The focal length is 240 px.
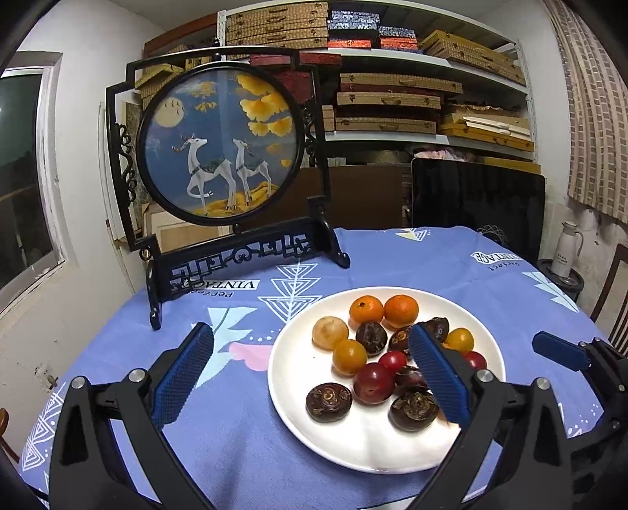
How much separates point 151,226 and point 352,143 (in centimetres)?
121.8

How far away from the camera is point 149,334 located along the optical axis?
0.308 m

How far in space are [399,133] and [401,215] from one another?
0.421 meters

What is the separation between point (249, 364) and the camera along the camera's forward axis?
260 millimetres

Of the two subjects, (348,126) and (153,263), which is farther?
(348,126)

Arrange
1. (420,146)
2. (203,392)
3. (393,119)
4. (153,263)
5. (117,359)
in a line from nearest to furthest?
1. (203,392)
2. (117,359)
3. (153,263)
4. (393,119)
5. (420,146)

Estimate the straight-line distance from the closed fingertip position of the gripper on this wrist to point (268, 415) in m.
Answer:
0.143

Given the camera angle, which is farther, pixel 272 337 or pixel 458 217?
pixel 458 217

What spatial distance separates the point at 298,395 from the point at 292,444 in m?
0.052

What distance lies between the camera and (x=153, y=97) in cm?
26.7

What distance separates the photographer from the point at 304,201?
3.830ft

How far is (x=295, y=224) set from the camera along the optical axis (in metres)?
0.479

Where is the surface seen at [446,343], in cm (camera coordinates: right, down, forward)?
(14.2, 9.0, 21.2)

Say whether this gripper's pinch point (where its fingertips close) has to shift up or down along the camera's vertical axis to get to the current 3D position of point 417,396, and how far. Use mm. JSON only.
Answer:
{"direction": "down", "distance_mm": 84}

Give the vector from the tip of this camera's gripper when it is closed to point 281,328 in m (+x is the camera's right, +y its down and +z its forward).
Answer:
(-0.040, 0.062, 0.192)

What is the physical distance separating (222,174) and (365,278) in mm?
313

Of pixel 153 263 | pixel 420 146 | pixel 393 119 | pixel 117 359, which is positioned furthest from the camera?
pixel 420 146

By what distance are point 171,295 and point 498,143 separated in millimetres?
1548

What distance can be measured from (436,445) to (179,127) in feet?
1.731

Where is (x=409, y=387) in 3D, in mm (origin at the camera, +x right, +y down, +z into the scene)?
(88, 114, 178)

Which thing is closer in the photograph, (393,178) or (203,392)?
(203,392)

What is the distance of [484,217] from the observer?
3.293 ft

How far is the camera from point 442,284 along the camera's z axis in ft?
1.232

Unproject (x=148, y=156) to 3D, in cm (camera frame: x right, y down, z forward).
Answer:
(-26.6, -16.6, 30.5)

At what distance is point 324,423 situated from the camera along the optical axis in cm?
18.0

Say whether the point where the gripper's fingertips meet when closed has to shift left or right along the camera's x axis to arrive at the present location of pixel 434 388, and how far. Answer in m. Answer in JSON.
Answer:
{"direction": "right", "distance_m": 0.050}

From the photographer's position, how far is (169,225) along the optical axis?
1.190 m
